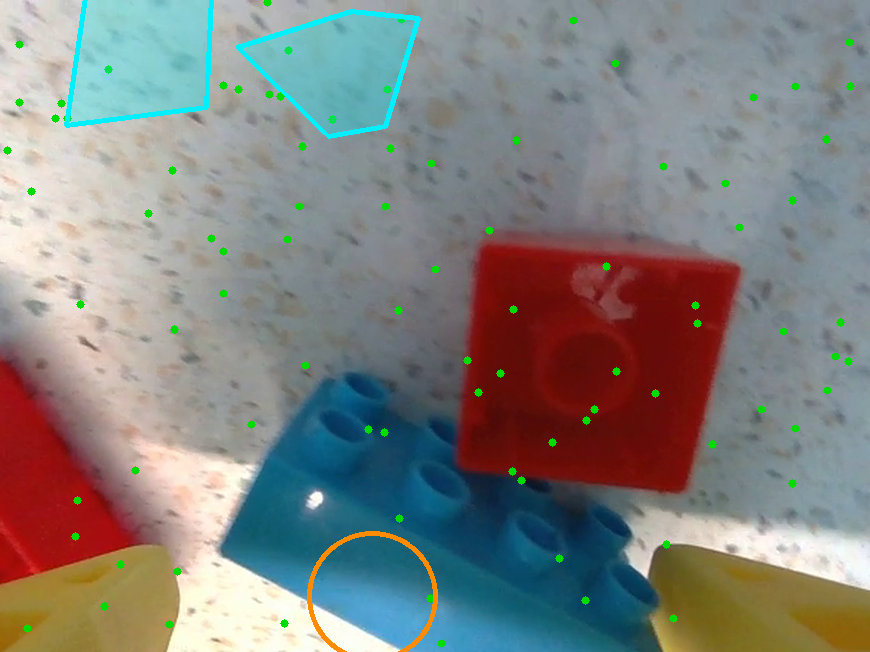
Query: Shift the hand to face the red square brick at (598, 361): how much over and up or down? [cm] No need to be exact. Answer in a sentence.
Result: To aim the arm at the red square brick at (598, 361), jog it 2 cm right and 4 cm up.
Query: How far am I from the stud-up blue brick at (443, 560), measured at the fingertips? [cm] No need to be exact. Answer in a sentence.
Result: Right now, the stud-up blue brick at (443, 560) is 2 cm from the gripper tips.
